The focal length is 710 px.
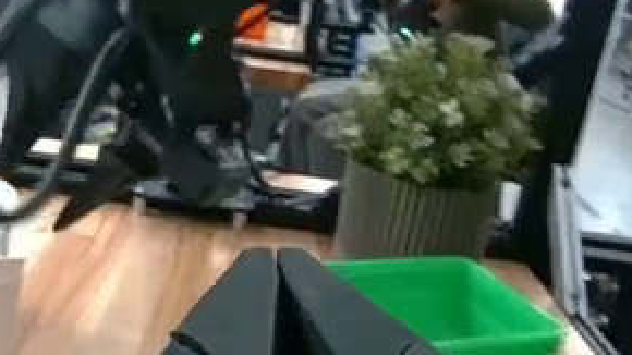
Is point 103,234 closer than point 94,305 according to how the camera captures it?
No

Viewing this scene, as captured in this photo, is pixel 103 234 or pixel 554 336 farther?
pixel 103 234

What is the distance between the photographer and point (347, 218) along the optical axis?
0.659 meters

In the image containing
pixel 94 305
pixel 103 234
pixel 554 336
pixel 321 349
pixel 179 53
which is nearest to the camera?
pixel 321 349

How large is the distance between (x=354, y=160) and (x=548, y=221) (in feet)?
0.809

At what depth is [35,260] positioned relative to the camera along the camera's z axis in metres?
0.607

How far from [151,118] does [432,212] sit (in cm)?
30.1

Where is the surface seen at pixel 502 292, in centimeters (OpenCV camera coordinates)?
(13.6, 8.6, 54.9)

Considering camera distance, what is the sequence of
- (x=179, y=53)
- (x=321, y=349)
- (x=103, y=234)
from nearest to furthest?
1. (x=321, y=349)
2. (x=179, y=53)
3. (x=103, y=234)

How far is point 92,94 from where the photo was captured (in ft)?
1.190

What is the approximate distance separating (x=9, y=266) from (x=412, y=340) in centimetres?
37.1

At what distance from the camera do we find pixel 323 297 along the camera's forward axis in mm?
87

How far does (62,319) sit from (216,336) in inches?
19.68

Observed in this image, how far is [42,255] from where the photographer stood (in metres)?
0.617

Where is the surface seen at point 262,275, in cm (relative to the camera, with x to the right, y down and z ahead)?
(-0.7, 1.3, 9.3)

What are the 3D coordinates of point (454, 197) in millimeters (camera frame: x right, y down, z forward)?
(113, 16, 614)

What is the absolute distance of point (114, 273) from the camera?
2.007 ft

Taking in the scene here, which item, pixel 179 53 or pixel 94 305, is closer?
pixel 179 53

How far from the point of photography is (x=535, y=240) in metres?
0.777

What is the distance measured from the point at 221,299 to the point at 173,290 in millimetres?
537

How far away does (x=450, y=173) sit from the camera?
60.4cm

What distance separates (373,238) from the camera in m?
0.639
